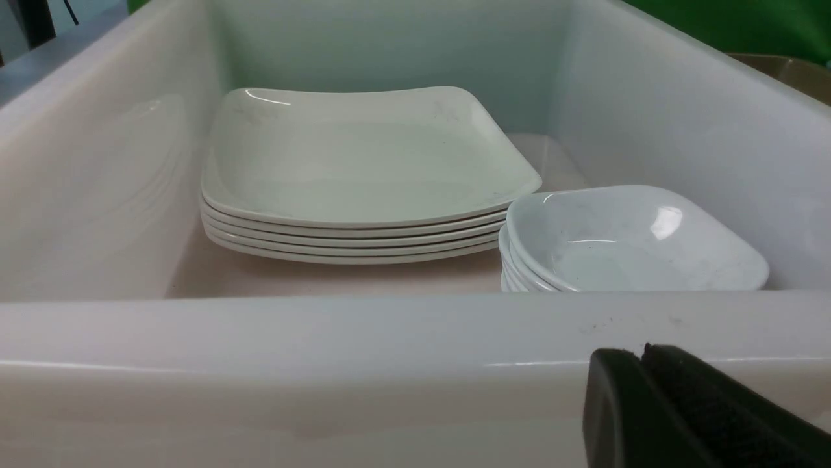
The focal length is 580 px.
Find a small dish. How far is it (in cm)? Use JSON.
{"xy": [624, 238], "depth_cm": 34.2}
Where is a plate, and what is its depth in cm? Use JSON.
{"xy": [393, 158], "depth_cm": 46.5}
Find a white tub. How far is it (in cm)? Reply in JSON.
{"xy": [417, 377], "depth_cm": 11.0}
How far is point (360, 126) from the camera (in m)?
0.50
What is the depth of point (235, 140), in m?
0.45
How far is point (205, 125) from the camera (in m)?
0.44
